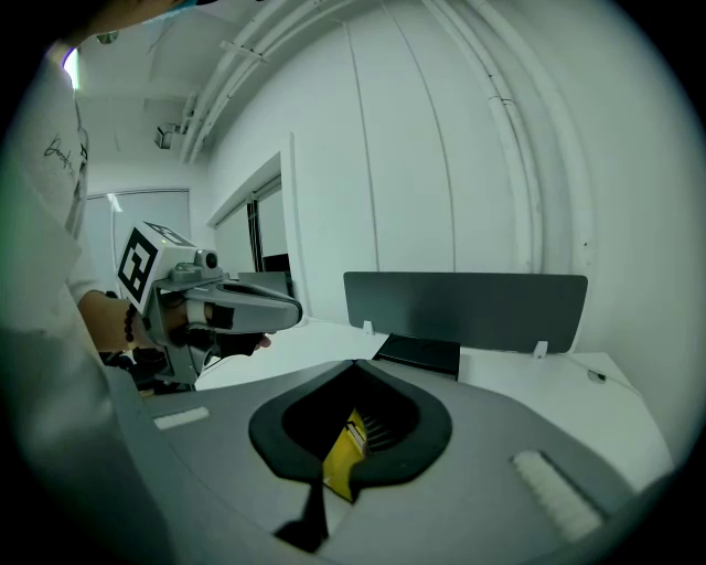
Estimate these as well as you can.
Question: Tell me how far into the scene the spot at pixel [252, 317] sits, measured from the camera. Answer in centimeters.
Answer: approximately 13.1 centimeters

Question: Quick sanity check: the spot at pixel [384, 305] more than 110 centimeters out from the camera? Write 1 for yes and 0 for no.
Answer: 0

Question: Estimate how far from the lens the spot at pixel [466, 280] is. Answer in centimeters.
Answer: approximately 41.9 centimeters

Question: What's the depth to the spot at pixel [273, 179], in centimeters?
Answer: approximately 119.2 centimeters

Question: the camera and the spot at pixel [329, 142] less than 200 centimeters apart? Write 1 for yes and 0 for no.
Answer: 1

